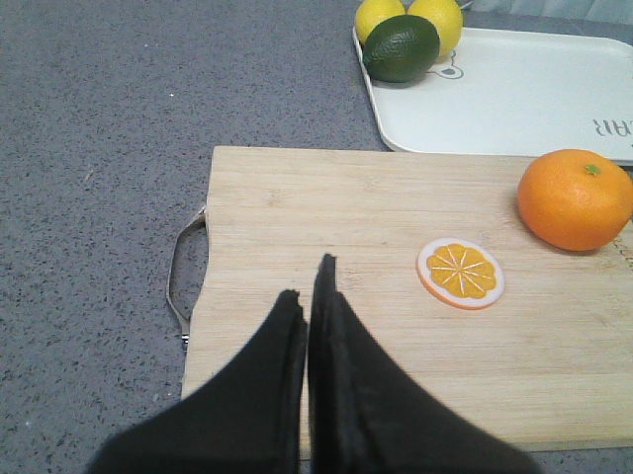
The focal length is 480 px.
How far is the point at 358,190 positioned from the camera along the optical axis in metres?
0.376

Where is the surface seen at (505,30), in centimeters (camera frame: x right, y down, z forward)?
(24.8, -24.4, 64.4)

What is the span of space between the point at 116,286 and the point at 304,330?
9.00 inches

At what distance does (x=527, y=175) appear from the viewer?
356mm

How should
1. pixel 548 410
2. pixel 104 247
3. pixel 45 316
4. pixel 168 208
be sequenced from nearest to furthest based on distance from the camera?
pixel 548 410 < pixel 45 316 < pixel 104 247 < pixel 168 208

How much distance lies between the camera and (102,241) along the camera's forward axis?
0.332m

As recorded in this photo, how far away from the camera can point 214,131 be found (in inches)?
17.14

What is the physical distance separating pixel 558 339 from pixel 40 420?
29.3cm

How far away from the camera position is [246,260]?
0.314 m

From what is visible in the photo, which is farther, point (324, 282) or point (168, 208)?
point (168, 208)

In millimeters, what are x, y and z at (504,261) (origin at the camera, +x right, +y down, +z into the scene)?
(132, 32, 341)

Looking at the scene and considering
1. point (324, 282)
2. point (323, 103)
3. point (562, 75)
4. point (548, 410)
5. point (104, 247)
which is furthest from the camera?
point (562, 75)

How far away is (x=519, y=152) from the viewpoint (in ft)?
1.506

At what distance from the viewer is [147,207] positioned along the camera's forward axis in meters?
0.359

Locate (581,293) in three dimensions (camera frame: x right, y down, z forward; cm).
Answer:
(17.6, 5.3, 32.7)

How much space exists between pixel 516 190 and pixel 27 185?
380mm

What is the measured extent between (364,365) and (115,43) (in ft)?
1.778

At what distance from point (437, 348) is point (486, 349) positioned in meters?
0.030

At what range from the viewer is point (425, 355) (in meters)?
0.281

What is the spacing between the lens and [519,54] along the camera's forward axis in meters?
0.615

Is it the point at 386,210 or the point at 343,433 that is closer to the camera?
the point at 343,433

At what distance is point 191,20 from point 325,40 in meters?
0.164
